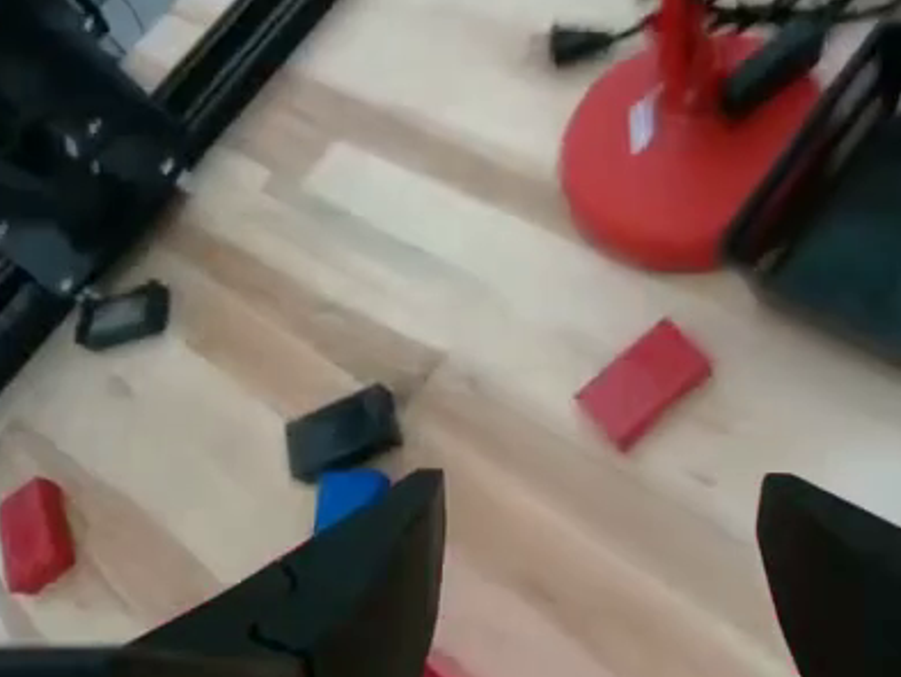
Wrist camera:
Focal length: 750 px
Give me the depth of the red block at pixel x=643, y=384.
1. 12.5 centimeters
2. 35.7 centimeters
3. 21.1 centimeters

2

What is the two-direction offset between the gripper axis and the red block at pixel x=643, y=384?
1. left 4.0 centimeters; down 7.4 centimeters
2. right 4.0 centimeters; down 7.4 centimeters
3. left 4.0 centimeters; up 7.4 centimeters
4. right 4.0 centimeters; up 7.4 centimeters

2

